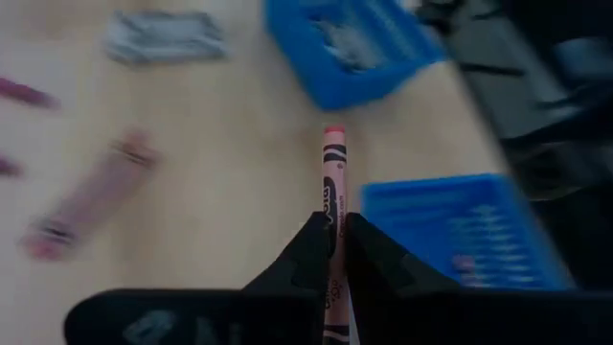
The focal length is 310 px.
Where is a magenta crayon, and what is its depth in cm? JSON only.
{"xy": [56, 234], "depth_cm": 17.0}
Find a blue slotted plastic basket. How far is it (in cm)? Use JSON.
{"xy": [454, 216], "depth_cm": 24.3}
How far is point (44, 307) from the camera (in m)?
0.16
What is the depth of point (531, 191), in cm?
28.2
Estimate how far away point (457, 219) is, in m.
0.24
